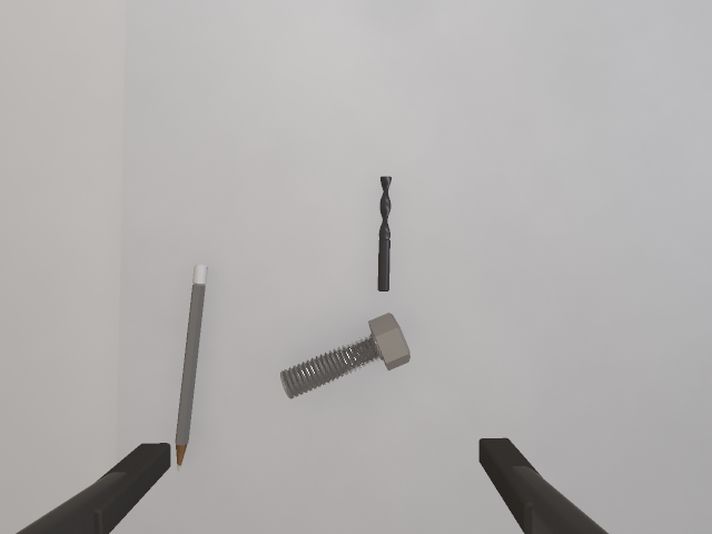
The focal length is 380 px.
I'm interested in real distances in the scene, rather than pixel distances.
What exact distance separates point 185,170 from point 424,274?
0.486 ft

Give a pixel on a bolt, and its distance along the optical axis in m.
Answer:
(340, 362), 0.198 m

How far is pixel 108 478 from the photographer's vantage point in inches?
3.72

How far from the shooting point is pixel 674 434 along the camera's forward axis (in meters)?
0.226

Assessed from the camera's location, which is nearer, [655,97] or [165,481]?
[165,481]

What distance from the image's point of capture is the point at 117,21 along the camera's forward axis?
0.724 ft

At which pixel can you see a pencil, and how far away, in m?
(190, 362), 0.207 m

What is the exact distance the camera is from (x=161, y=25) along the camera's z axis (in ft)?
0.720

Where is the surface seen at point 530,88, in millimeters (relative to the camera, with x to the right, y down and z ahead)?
(104, -107, 230)

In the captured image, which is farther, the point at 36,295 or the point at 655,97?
the point at 655,97

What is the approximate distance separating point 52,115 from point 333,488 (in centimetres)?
26.3

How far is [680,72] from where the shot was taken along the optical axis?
235mm

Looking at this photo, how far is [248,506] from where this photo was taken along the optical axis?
212 mm

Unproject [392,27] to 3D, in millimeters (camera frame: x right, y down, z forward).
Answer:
(21, -141, 227)

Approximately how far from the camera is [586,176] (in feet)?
0.752

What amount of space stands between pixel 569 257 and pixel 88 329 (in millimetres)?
278

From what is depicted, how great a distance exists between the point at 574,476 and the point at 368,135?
0.231 meters

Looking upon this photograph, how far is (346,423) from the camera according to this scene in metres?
0.216
